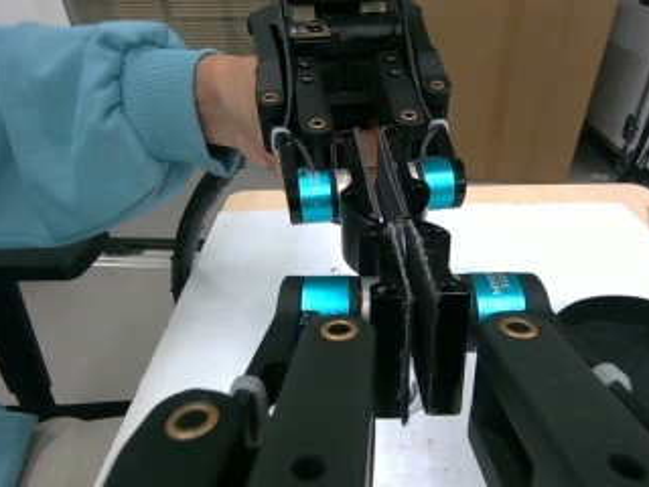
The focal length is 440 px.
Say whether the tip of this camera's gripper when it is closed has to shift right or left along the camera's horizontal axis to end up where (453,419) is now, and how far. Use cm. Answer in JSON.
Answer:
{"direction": "right", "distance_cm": 7.3}

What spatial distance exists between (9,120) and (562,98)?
2.006 metres

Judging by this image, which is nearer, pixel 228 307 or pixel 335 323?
pixel 335 323

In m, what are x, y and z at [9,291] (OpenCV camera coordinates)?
(-0.371, 0.056, 0.544)

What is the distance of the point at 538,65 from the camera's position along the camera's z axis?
5.709ft

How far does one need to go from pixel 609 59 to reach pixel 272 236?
2.216 meters

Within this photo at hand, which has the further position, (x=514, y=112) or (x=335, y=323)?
(x=514, y=112)

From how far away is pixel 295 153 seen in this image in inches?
5.73

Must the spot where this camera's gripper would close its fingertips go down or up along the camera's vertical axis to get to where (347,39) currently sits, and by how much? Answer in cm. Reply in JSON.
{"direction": "up", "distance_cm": 8.3}

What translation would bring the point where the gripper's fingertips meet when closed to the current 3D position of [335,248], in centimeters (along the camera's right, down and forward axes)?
(-0.4, -0.1, 37.0)

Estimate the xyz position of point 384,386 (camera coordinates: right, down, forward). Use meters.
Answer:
(0.011, 0.026, 0.080)

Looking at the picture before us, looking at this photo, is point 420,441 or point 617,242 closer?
point 420,441

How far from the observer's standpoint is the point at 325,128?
139 mm

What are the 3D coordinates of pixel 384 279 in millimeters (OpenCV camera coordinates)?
(12, 7, 84)

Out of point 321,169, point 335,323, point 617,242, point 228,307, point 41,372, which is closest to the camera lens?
point 335,323

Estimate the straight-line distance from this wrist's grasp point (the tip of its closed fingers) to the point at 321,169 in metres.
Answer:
0.046

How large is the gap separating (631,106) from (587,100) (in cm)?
26.9

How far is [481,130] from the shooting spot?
1.920 m

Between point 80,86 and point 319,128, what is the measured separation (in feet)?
0.708

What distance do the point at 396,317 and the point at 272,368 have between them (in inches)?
0.91

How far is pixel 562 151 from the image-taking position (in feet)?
6.282

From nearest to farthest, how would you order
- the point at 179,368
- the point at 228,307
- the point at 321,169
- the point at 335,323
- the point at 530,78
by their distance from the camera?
the point at 335,323
the point at 321,169
the point at 179,368
the point at 228,307
the point at 530,78

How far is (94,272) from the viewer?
1.572 meters

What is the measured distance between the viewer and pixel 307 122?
14.3 cm

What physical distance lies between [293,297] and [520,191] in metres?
0.583

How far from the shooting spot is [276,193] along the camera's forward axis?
0.608 m

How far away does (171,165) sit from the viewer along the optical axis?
1.026 ft
